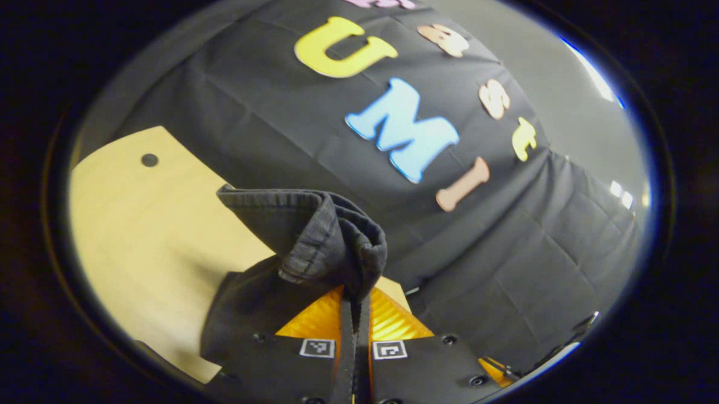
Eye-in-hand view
How far are the point at column 445, row 158 and the dark jeans seen at column 316, row 235 from each other? [centimeters]
~72.7 cm
Which one's nearer, the point at column 282, row 178 or the dark jeans seen at column 316, row 235?
The dark jeans seen at column 316, row 235
Which of the point at column 234, row 91 and the point at column 453, row 286 is at the greater distance from the camera?
The point at column 453, row 286
I need to know which is nearer the camera, the point at column 253, row 121 or the point at column 445, row 158.
The point at column 253, row 121
